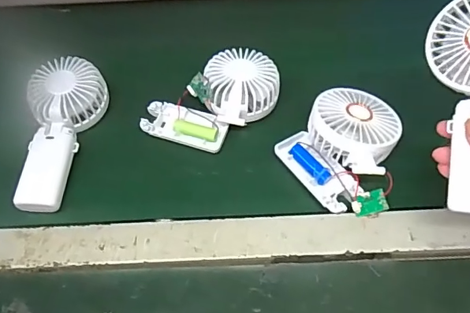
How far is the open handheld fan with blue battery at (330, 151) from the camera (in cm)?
44.9
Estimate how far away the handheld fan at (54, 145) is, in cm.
48.4
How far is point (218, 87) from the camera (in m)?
0.471
